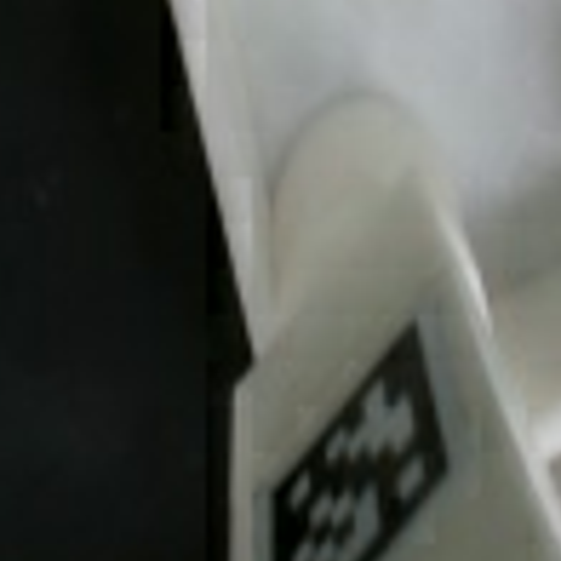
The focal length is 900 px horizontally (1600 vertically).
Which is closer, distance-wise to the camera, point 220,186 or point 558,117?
point 220,186

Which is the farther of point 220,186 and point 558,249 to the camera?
point 558,249

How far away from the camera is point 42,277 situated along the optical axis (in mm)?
157

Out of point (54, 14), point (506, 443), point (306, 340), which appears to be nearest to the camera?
point (506, 443)

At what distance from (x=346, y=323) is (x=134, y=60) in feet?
0.177

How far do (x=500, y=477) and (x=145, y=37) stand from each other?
88 millimetres

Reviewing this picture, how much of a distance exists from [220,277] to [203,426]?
17mm

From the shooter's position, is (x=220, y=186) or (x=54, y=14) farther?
(x=54, y=14)

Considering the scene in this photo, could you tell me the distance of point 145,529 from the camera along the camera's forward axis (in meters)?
0.168

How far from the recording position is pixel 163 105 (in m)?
0.151

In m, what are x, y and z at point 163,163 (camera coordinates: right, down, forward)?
(-0.020, -0.011, 0.153)

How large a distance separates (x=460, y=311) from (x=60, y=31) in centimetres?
7.9

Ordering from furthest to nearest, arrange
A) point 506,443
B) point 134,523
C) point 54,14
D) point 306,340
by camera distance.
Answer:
point 134,523 → point 54,14 → point 306,340 → point 506,443

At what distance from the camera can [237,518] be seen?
0.350ft

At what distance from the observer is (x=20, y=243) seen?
155mm

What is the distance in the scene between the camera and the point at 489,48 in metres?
0.150

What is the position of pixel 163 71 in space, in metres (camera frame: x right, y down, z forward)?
(-0.019, -0.019, 0.149)

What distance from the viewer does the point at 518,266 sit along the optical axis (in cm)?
15.9

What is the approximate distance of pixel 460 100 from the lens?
5.97 inches

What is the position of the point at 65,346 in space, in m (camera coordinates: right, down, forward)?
(-0.037, 0.006, 0.160)

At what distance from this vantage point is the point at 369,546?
8.6cm

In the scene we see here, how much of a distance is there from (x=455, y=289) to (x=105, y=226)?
0.243 ft
